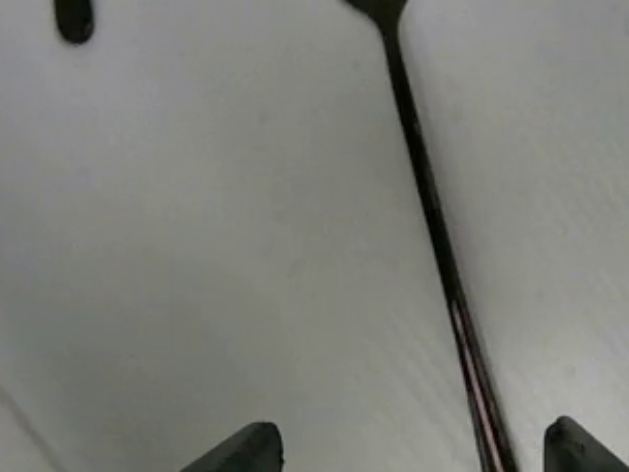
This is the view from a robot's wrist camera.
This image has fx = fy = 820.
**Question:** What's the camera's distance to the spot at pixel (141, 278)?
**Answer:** 24.2 centimeters

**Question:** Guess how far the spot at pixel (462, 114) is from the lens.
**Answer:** 19.8 centimeters

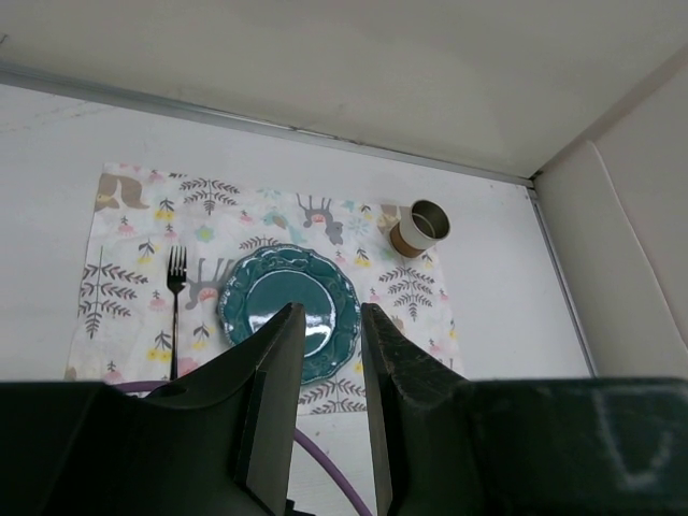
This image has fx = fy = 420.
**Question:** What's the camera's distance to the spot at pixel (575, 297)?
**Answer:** 90.3 centimeters

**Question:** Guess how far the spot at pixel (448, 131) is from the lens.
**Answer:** 83.6 centimeters

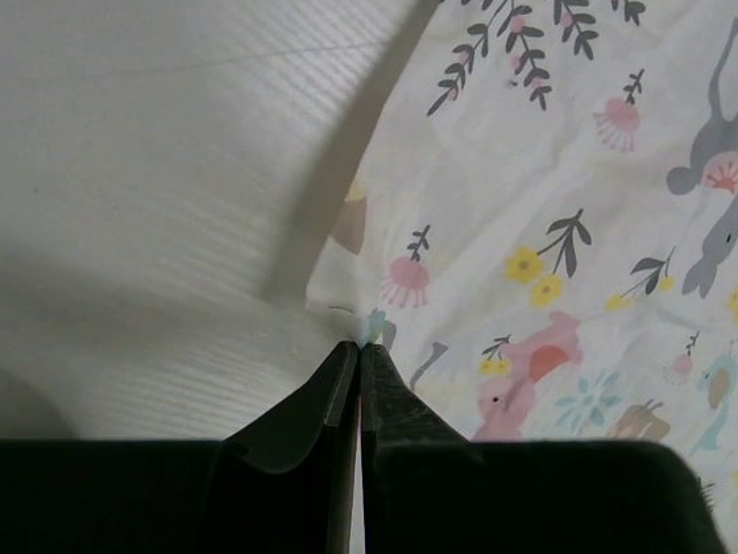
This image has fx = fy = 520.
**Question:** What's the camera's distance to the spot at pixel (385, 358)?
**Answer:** 12.6 centimeters

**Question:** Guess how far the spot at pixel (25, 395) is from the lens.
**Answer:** 13.6 centimeters

